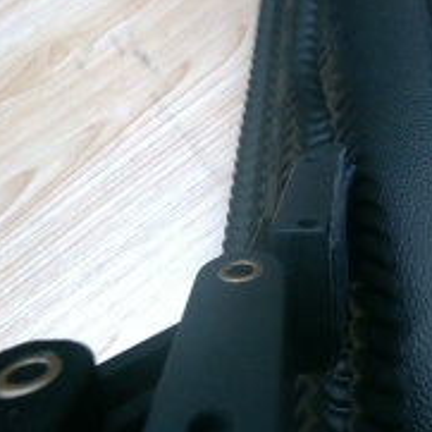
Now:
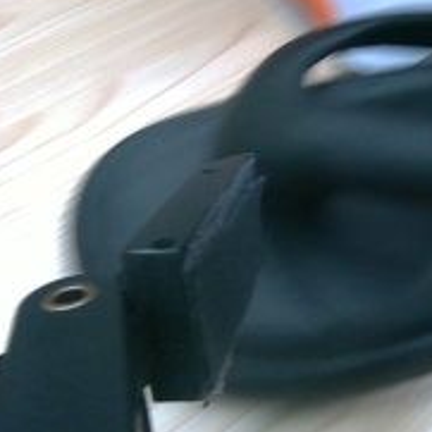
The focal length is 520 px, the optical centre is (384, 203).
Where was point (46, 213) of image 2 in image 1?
[212, 131]
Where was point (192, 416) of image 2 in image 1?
hidden
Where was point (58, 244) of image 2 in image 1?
[226, 152]
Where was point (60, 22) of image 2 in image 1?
out of view
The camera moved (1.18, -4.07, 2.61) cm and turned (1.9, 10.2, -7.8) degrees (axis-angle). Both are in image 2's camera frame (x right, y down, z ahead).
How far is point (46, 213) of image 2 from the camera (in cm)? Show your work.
Match in image 1: (212, 131)
Lens distortion: small
Corrected for the turn = (212, 131) rotated by (-1.9, -10.2, 7.8) degrees = (115, 113)
Disparity in y = 113 - 213 = -100 px
Pixels from centre = 113 - 203 = -90 px
Depth = (focal length · move down - pixels from centre · move ahead) / disparity = (520 · (-4.07) - (-90) · 2.61) / (-100) = (-2116.4 - (-234.9)) / (-100) = -1881.5 / (-100) = 18.8 cm
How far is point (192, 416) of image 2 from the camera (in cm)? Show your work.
Match in image 1: hidden, so can't triangulate
Depth ≈ 16.1 cm
